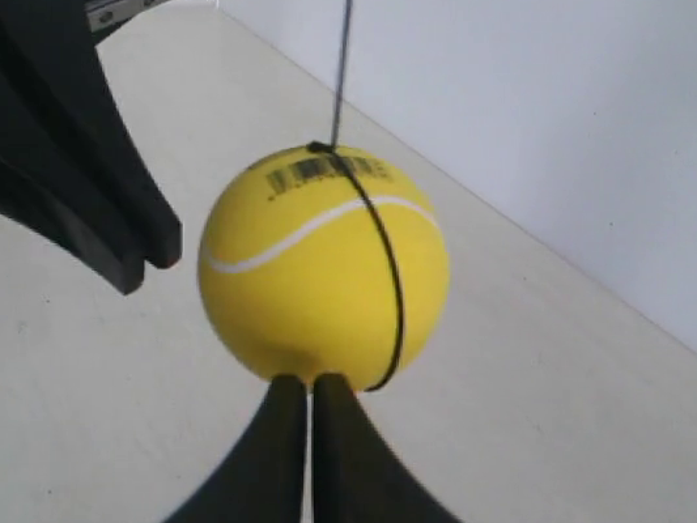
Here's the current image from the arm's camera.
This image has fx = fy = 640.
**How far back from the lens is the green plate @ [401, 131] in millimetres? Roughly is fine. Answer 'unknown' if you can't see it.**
unknown

**The surface at [120, 68] vs the surface at [515, 411], which is nearer the lens?**
the surface at [515, 411]

**Is the surface at [343, 117] further away from the camera than the ball @ [323, 267]? (Y/N)
Answer 'unknown' if you can't see it.**
Y

